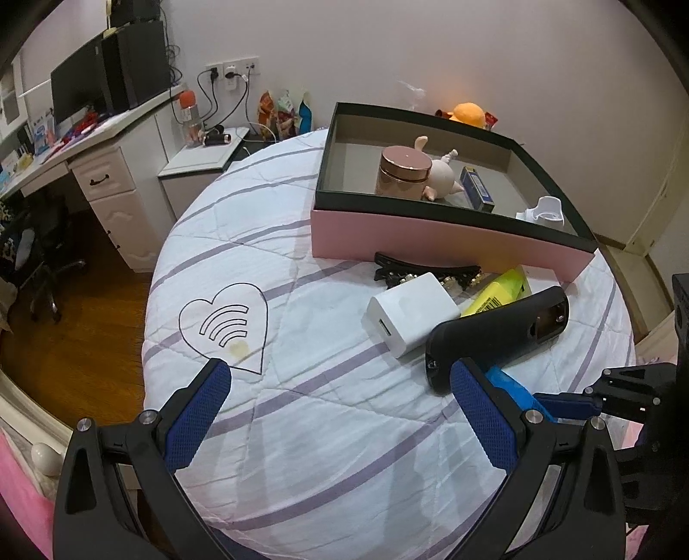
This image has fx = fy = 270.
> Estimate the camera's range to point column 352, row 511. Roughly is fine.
Depth: 10 cm.
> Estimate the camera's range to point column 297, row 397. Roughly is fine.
Depth: 14 cm.
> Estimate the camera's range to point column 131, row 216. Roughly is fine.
Depth: 77 cm.
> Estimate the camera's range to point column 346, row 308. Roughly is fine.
Depth: 18 cm.
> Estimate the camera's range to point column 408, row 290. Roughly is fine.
Depth: 17 cm.
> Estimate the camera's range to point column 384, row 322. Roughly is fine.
Depth: 16 cm.
